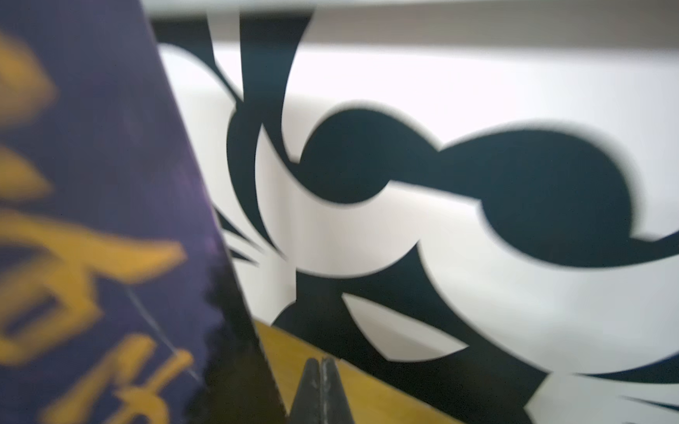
Out of point (384, 92) and point (545, 57), closest to the camera is point (545, 57).
The estimated distance from point (384, 92) to point (283, 281) is 21.6 centimetres.
The nearer to the camera, of point (513, 53) and point (185, 34), is point (513, 53).
